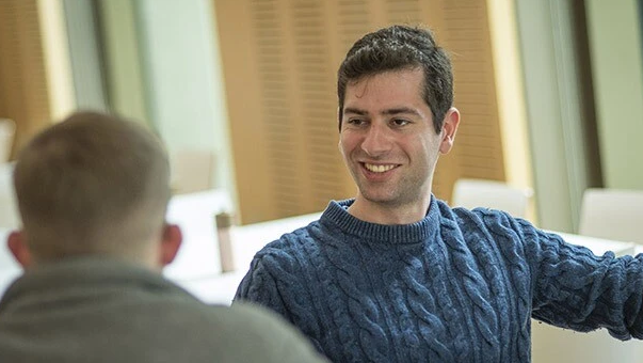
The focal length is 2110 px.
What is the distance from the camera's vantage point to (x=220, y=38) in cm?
1198

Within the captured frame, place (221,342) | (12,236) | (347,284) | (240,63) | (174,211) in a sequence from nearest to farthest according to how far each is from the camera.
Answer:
(221,342)
(12,236)
(347,284)
(174,211)
(240,63)

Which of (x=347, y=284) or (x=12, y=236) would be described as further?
(x=347, y=284)

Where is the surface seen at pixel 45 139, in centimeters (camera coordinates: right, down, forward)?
(-32, -5, 245)

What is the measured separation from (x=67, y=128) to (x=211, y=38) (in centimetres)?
1034

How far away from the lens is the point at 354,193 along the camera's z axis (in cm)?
1074

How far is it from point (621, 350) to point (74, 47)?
395 inches

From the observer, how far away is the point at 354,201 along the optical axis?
4356 mm

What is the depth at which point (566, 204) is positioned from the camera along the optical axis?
8.74 m

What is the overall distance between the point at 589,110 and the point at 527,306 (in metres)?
4.42

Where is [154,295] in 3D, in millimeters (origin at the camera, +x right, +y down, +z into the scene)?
(-179, 122, 2263)

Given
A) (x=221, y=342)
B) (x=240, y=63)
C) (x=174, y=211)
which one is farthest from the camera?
(x=240, y=63)

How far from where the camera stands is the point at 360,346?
3.99 m

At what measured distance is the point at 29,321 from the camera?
2.21m

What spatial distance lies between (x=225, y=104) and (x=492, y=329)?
8.09 metres

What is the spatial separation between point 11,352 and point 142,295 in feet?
0.54

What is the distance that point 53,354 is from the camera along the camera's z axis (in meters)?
2.14

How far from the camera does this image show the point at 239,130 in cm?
1200

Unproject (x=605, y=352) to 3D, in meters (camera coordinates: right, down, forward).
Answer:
(0.77, 0.46, 5.72)

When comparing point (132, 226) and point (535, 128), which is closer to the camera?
point (132, 226)

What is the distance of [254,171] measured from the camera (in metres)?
12.0

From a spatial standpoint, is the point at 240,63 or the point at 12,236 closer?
the point at 12,236

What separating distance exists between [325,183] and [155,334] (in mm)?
8861
